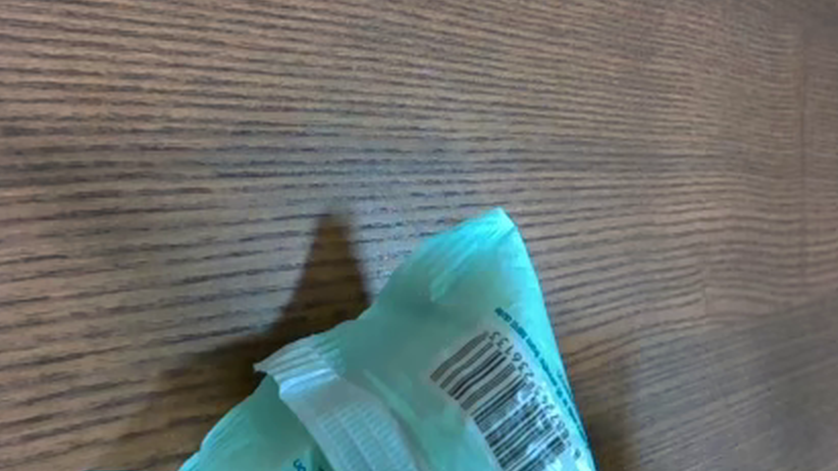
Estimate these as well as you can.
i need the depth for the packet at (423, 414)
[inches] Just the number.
4

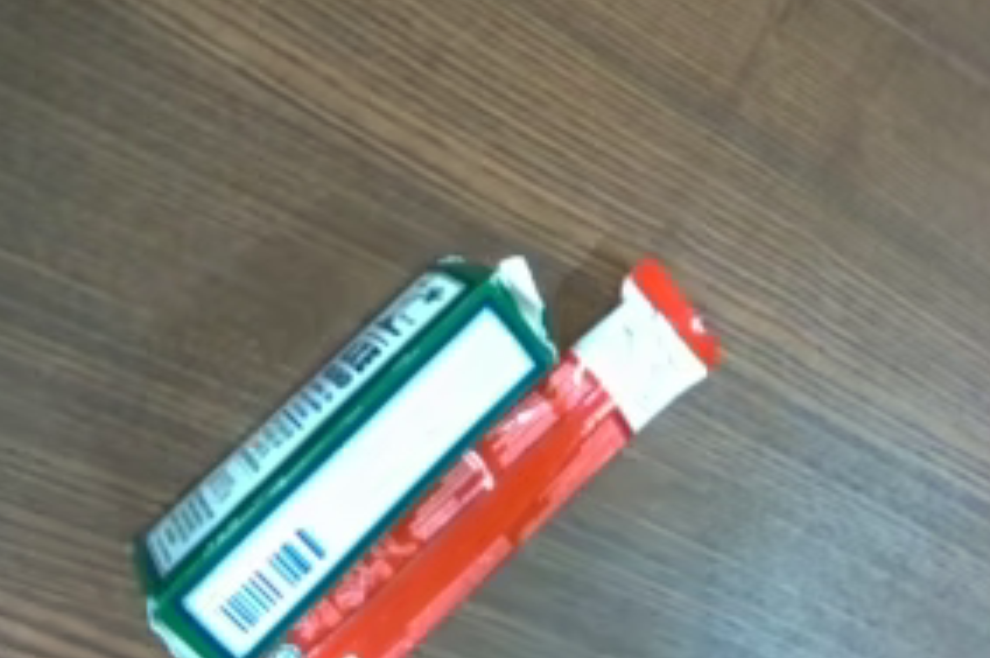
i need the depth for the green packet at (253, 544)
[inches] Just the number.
9

